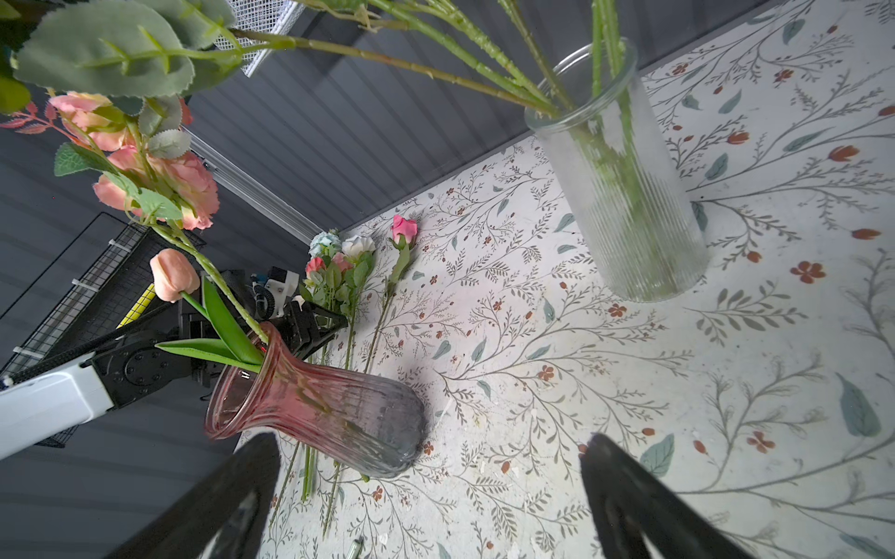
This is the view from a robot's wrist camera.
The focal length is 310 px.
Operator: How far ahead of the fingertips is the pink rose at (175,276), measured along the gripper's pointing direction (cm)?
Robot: 19.2 cm more.
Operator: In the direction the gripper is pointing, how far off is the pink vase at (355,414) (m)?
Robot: Something like 0.166 m.
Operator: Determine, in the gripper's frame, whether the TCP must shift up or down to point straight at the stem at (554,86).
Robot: In the gripper frame, pointing straight at the stem at (554,86) requires the gripper to move up.
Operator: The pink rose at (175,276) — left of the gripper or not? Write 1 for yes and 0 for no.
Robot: 1
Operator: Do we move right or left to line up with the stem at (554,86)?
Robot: The answer is right.
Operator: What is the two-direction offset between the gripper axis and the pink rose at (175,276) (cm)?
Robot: The alignment correction needed for the pink rose at (175,276) in the gripper frame is 22.7 cm to the left and 4.3 cm down.
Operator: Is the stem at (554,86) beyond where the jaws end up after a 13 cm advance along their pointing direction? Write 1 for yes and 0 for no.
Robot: 1
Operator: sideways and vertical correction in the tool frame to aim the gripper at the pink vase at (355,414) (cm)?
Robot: You'd move 7.5 cm to the left and 18.1 cm down.
